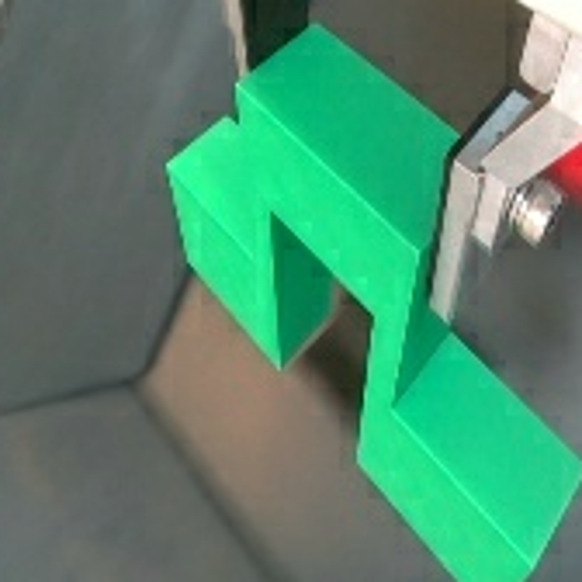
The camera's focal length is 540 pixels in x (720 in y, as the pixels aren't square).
Estimate how far from the lens the point at <271, 316> is. Answer: Seen from the camera, the point at <271, 316> lies at a depth of 8.0in.
Work out how far the point at <154, 490> is from the point at <57, 552>. Answer: The point at <154, 490> and the point at <57, 552> sit about 3.6in from each other.
The point at <424, 310> and the point at <282, 472>: distance? Answer: The straight-line distance between the point at <424, 310> and the point at <282, 472> is 14.4in.
Would you say the point at <493, 74> is behind the point at <282, 472>, depth-wise, from the camera's view? Answer: no
Which of the point at <154, 490> and the point at <476, 396> is at the front, depth-wise? Answer: Measured from the camera, the closer of the point at <154, 490> and the point at <476, 396> is the point at <476, 396>.
